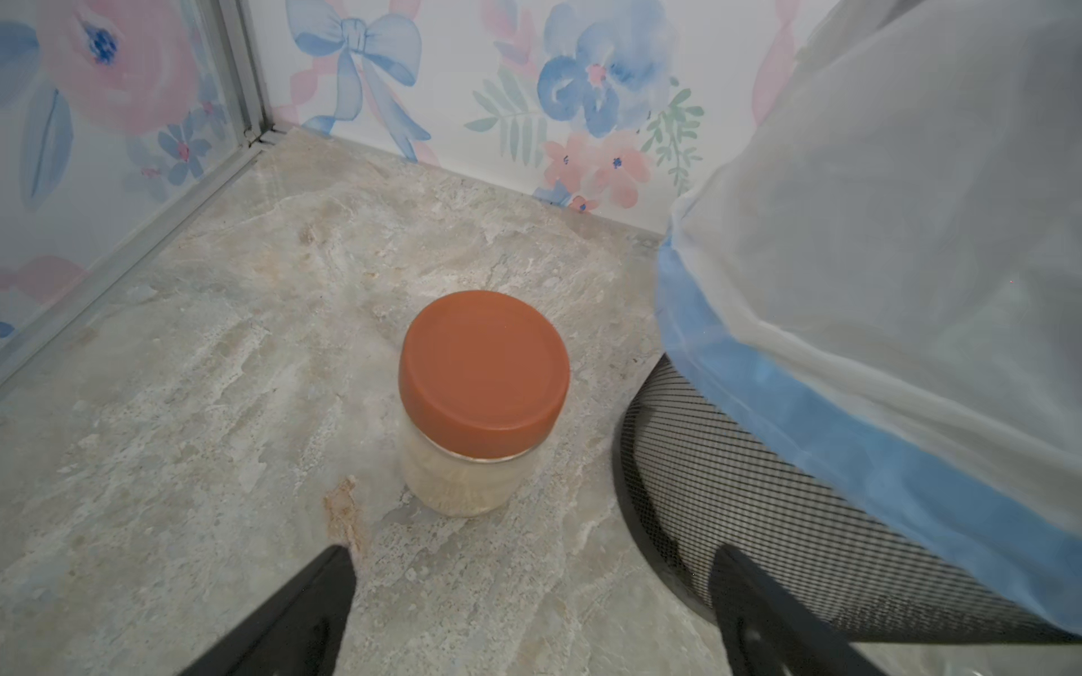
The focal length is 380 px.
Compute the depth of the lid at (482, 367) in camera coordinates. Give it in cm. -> 17.4
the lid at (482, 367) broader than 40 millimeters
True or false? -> True
